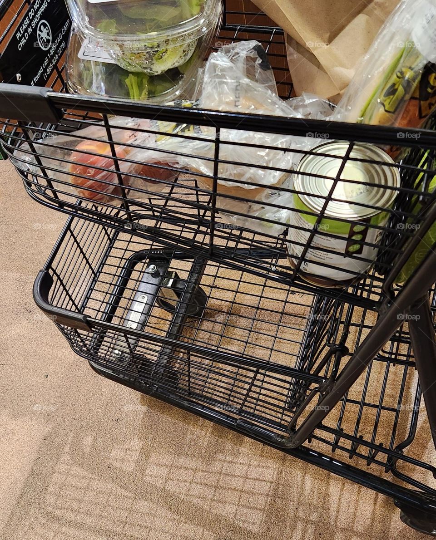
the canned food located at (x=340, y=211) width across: 95 mm
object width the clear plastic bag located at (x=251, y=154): 182 mm
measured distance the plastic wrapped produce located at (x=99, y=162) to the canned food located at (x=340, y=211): 297 mm
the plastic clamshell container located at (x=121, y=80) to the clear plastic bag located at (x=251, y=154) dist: 186 mm
